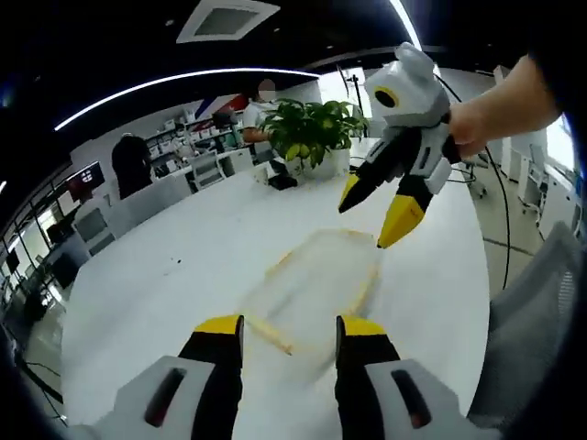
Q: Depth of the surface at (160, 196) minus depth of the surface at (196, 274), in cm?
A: 50.8 cm
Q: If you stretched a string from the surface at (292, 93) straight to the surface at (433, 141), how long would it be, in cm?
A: 711.2 cm
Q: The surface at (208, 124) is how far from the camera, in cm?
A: 500.5 cm
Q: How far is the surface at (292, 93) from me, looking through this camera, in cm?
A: 557.9 cm
